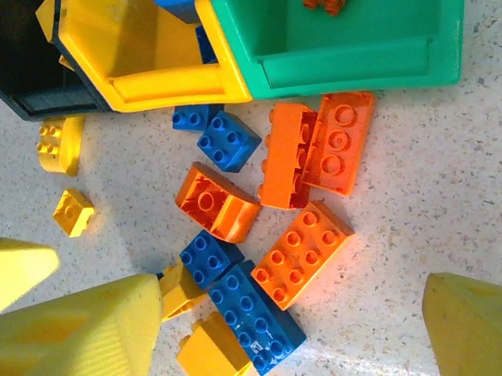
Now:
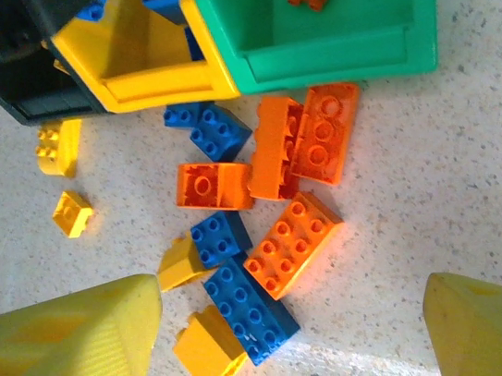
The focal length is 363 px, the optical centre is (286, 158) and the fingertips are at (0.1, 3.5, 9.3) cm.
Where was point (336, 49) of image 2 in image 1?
[355, 58]
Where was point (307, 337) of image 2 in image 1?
[313, 348]
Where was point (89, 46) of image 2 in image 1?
[96, 43]
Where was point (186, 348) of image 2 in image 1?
[190, 356]
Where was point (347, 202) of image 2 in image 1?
[358, 213]
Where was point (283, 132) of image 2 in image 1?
[296, 140]
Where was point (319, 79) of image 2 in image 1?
[335, 88]
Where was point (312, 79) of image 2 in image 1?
[328, 87]
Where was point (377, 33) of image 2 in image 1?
[399, 44]
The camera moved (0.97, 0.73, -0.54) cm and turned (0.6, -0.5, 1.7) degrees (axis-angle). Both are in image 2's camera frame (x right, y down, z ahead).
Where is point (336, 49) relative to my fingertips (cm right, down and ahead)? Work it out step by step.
In image 1: (355, 58)
Lens distortion: small
Corrected for the turn = (355, 58) rotated by (-0.6, 0.5, -1.7) degrees = (355, 60)
Disparity in x = 355 - 336 = 19 px
Pixels from centre = 355 - 286 = 69 px
Depth = (focal length × move right - pixels from centre × move ahead) / disparity = (363 × 0.97 - 69 × (-0.54)) / 19 = (352.11 - (-37.26)) / 19 = 389.37 / 19 = 20.5 cm
Right of the camera = (x - centre x) × depth / focal length = (336 - 286) × 20.5 / 363 = 2.8 cm
Down from the camera = (y - centre y) × depth / focal length = (49 - 158) × 20.5 / 363 = -6.2 cm
From the fingertips = (right, down, depth) - fingertips = (2.8, -6.2, 20.5) - (0.1, 3.5, 9.3) = (2.7, -9.7, 11.2) cm
Would closing now pinch that exact spot? no
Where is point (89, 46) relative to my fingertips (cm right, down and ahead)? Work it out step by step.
In image 1: (96, 43)
Lens distortion: small
Corrected for the turn = (96, 43) rotated by (-0.6, 0.5, -1.7) degrees = (97, 53)
Disparity in x = 97 - 89 = 8 px, too small to triangulate
Estimated depth ≈ 26.1 cm
Right of the camera = (x - centre x) × depth / focal length = (89 - 286) × 26.1 / 363 = -14.2 cm
Down from the camera = (y - centre y) × depth / focal length = (46 - 158) × 26.1 / 363 = -8.1 cm
From the fingertips = (right, down, depth) - fingertips = (-14.2, -8.1, 26.1) - (0.1, 3.5, 9.3) = (-14.3, -11.6, 16.8) cm
Would closing now pinch that exact spot? no
